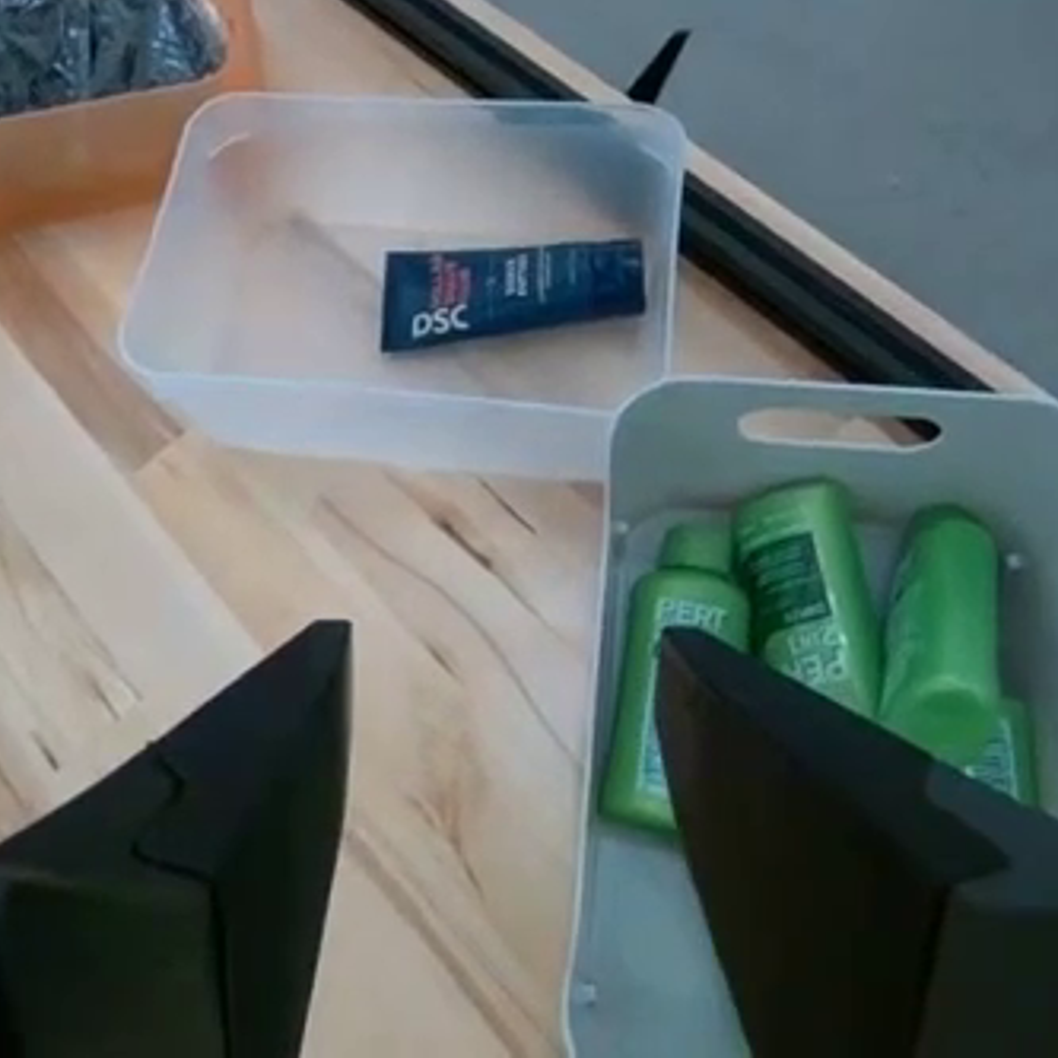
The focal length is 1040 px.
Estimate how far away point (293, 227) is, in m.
0.453
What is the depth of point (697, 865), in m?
0.095
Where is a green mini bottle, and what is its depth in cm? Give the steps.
Location: (792, 522)
Endpoints: (757, 615), (868, 591)
Span in the image = √((868 − 757)² + (615 − 591)²) = 114 px
Real span ≈ 3.4 cm
Distance from the camera = focal length × real span ÷ span in the image = 1040 × 3.4 ÷ 114 = 31.0 cm
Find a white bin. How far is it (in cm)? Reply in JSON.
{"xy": [325, 182], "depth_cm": 43.5}
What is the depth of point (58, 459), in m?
0.420
